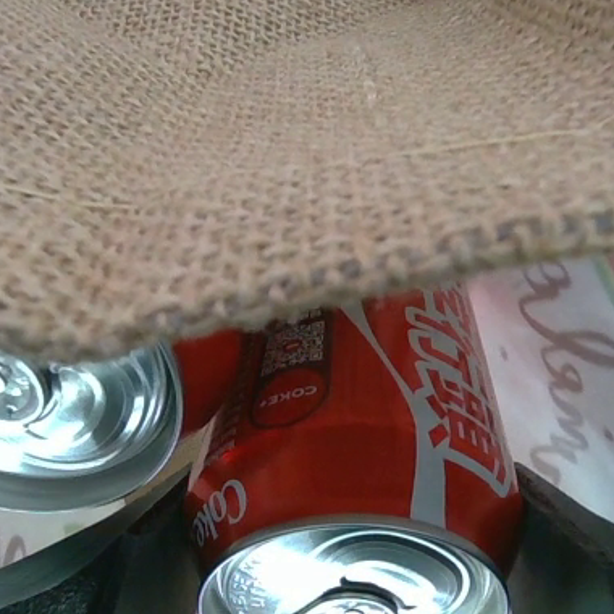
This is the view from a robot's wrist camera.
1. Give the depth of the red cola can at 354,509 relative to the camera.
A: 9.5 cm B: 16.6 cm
A: 9.5 cm
